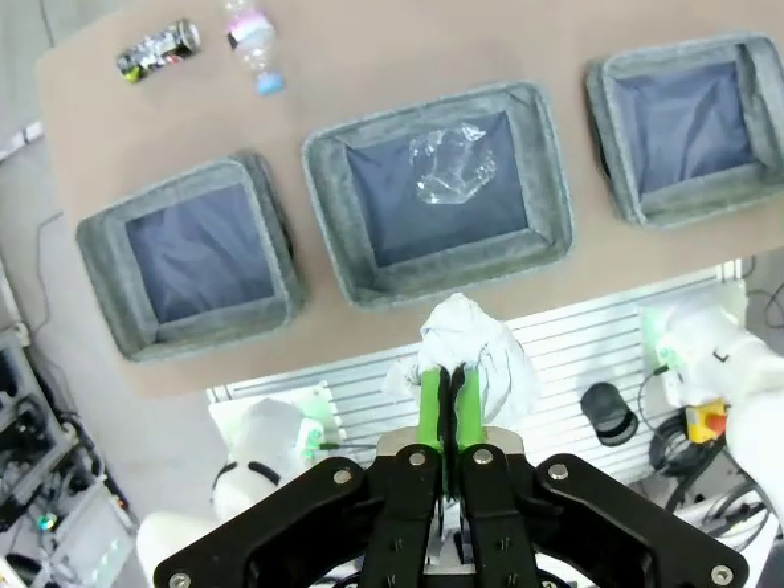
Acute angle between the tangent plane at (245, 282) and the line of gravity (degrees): 89°
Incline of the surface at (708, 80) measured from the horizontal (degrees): 2°
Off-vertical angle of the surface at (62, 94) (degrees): 90°
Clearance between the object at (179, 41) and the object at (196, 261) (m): 0.142 m
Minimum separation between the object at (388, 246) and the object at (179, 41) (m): 0.205 m
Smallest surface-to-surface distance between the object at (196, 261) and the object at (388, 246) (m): 0.050 m
